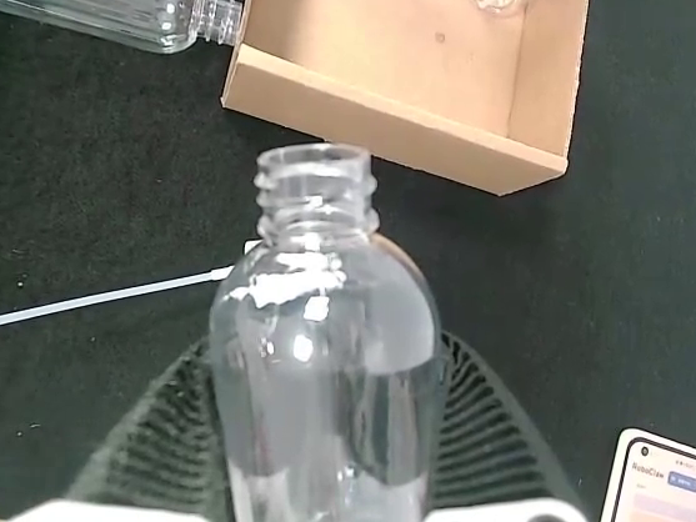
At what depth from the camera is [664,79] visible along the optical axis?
332 millimetres

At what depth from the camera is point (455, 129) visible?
0.229 meters

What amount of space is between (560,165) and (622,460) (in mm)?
170

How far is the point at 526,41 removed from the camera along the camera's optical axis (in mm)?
297

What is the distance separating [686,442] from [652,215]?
131 millimetres

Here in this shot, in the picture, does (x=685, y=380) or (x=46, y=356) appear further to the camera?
(x=685, y=380)

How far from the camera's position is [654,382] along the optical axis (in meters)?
0.310

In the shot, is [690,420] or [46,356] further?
[690,420]

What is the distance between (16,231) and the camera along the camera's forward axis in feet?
0.748

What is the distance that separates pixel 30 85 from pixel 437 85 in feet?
0.595

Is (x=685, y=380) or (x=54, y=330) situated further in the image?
(x=685, y=380)

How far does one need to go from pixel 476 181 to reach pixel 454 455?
0.207 m

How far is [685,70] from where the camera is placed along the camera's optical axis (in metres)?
0.337

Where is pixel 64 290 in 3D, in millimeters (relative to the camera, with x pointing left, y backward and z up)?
(113, -231, -12)

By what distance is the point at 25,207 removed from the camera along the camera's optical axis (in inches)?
9.04

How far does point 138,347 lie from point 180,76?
11.8 cm

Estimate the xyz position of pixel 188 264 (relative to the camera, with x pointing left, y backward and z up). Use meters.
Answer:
(0.068, -0.246, -0.001)

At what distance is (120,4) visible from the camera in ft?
0.785

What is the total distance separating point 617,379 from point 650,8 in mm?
222

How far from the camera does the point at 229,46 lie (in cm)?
25.9

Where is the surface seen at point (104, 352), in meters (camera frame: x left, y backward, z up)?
(0.098, -0.234, -0.037)
